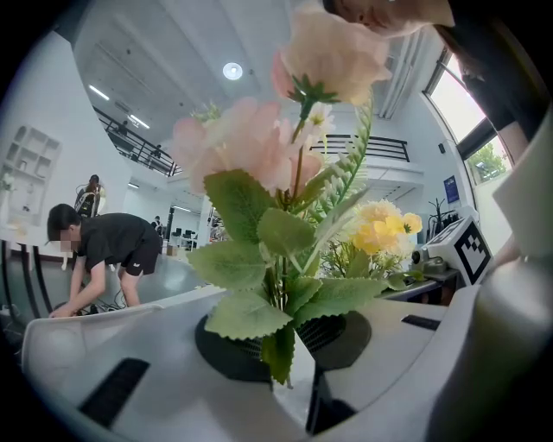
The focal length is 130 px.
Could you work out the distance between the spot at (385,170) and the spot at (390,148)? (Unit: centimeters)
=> 94.2
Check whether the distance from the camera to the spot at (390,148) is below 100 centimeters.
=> No.
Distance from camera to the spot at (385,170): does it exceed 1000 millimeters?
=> Yes.
